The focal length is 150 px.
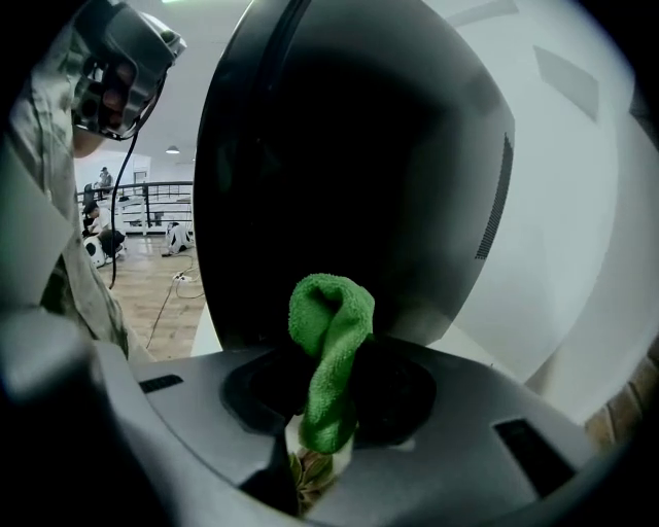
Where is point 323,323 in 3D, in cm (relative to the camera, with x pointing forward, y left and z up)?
(8.6, 0.5, -3.6)

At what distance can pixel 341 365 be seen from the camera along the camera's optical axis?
0.232 feet

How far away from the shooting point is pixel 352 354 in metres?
0.073

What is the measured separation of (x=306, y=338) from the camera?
8.1cm

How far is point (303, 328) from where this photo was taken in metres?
0.081

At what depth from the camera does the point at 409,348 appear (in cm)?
6.8

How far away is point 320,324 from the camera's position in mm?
85

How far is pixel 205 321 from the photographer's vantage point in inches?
9.68

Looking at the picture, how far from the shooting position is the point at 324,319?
0.087 m

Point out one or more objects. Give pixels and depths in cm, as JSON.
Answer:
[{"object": "green cloth", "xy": [331, 340], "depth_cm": 8.1}]
